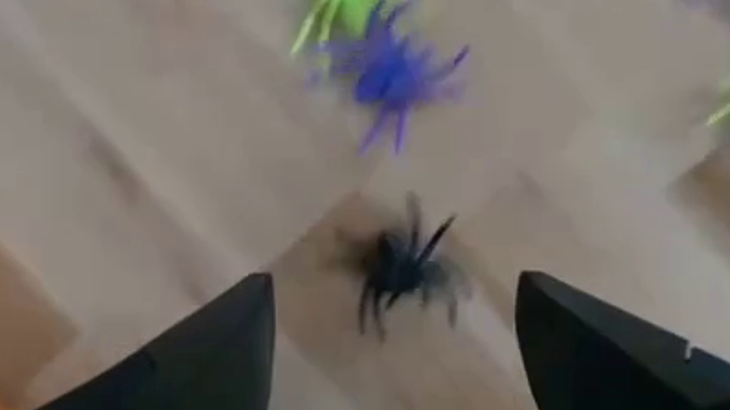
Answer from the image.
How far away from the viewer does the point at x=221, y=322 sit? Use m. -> Roughly 0.081 metres.
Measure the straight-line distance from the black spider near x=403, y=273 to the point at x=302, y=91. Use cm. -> Estimated: 4.9 centimetres.
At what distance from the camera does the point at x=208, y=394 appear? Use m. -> About 0.069 metres.
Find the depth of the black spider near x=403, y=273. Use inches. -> The depth is 5.7 inches.
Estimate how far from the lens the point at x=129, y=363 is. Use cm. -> Roughly 6.9 centimetres from the viewpoint.
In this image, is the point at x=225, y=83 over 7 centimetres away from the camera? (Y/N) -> Y
